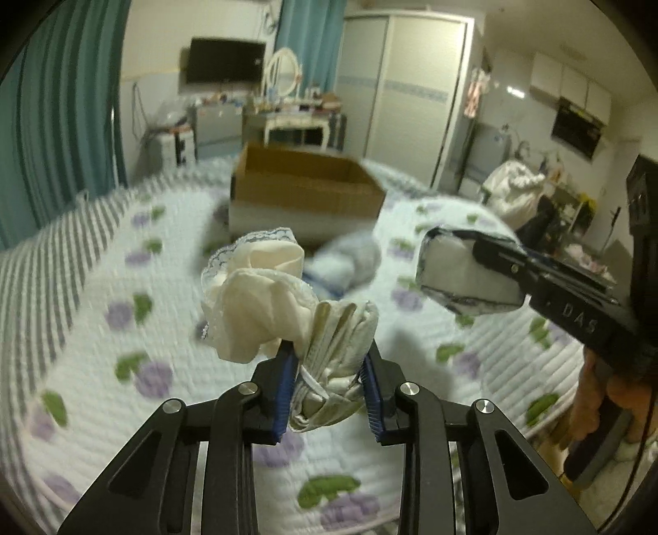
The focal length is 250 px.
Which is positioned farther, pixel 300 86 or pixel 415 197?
pixel 300 86

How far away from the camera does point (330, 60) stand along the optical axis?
6.725ft

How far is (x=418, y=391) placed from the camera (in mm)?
73

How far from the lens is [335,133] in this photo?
233.6 cm

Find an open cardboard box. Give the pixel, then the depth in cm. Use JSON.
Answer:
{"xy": [304, 189], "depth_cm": 30.2}

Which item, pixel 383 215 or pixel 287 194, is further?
pixel 383 215

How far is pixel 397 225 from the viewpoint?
1.640ft

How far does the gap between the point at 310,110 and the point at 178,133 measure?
49.28 inches

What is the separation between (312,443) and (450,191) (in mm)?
3108

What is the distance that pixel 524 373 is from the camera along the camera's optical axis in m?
0.20

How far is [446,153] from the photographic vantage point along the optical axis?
1.93 m

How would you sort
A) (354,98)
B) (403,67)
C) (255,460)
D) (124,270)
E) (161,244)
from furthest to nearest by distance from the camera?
1. (354,98)
2. (403,67)
3. (161,244)
4. (124,270)
5. (255,460)

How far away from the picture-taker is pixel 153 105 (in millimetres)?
1259

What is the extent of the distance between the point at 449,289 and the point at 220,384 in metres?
0.22

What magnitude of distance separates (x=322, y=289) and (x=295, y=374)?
0.17 metres

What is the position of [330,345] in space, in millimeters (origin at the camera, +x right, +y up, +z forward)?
(2, -29, 105)

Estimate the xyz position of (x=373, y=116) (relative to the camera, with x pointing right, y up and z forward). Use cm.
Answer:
(49.8, 166.0, 223.6)

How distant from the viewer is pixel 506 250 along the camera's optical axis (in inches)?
5.27
